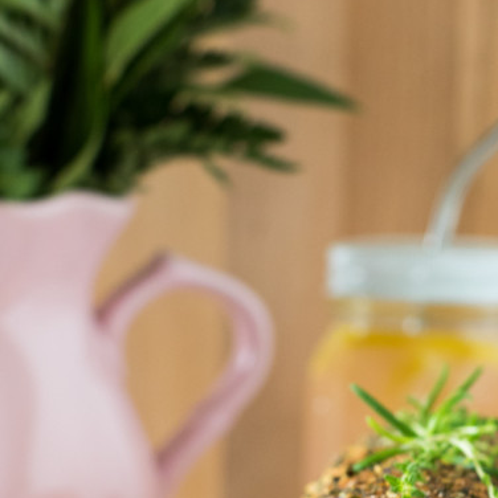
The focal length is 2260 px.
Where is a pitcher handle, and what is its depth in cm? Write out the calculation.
Location: (229, 378)
Edges: (184, 258), (213, 441)
Apparent size = sqrt((213 - 184)^2 + (441 - 258)^2) = 185 px
Actual size: about 6.4 cm
Depth = focal length * actual size / apparent size = 2260 * 6.4 / 185 = 78.2 cm
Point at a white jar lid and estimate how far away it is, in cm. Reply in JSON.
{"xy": [439, 270], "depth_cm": 80.0}
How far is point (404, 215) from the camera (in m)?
0.935
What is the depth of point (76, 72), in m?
0.715
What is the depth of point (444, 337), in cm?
81.4
